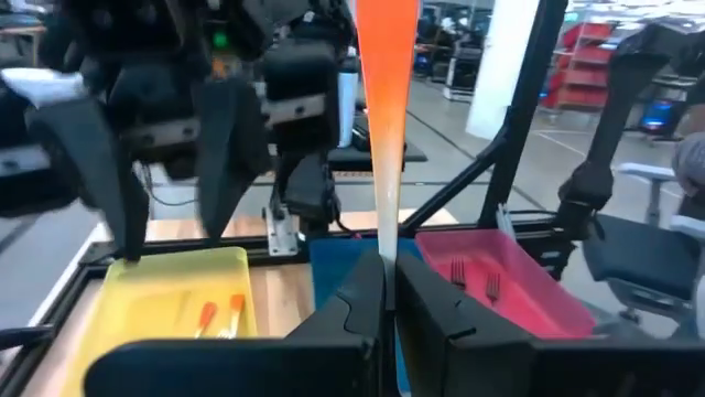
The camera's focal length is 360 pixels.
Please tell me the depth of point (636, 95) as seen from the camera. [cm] ~61.8 cm
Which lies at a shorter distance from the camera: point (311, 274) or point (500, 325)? Point (500, 325)
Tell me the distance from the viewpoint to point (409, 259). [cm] ~9.7 cm
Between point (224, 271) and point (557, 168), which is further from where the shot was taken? Point (557, 168)
